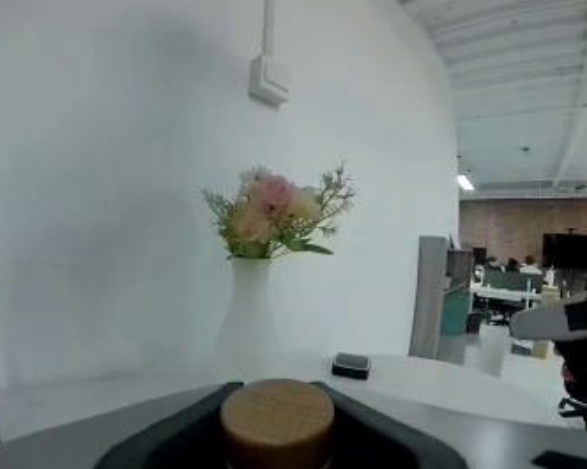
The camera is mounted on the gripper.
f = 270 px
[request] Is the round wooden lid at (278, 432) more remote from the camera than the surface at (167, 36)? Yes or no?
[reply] no
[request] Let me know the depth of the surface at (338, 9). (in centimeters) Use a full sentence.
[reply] The camera is separated from the surface at (338, 9) by 78.6 centimeters.
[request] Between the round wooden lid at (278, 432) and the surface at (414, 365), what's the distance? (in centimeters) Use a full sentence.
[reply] The round wooden lid at (278, 432) and the surface at (414, 365) sit about 51.4 centimeters from each other.
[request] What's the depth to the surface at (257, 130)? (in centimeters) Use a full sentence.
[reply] Measured from the camera, the surface at (257, 130) is 54.5 centimeters away.
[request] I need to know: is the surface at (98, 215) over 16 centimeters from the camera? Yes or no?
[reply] yes
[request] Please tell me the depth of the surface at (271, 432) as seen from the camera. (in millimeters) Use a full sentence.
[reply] In camera coordinates, the surface at (271, 432) has a depth of 64 millimeters.
